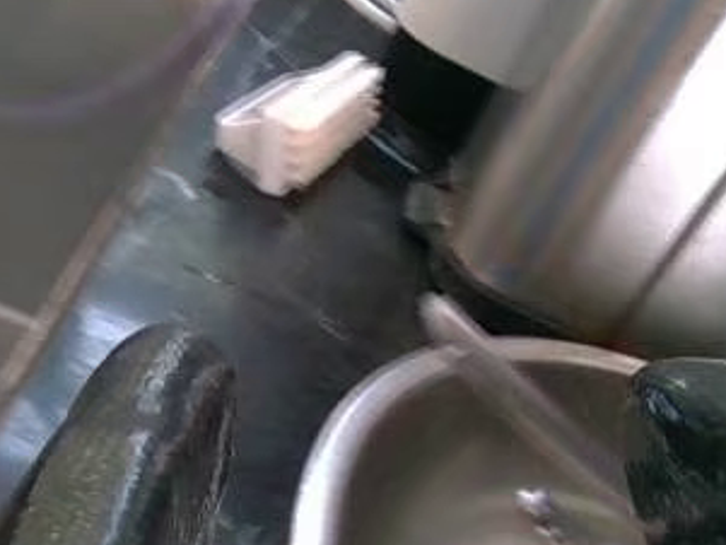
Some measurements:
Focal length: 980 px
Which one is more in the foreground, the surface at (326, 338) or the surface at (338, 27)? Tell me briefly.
the surface at (326, 338)
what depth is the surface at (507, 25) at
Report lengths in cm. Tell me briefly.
Close to 36.6 centimeters.
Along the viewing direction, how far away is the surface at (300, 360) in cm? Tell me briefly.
I'd say 23.4 centimeters.
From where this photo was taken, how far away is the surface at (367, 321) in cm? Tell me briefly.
It's 26.2 centimeters away.
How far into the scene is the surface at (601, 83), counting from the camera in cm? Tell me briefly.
26.5 centimeters or so.
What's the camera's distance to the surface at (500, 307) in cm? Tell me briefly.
About 28.7 centimeters from the camera.
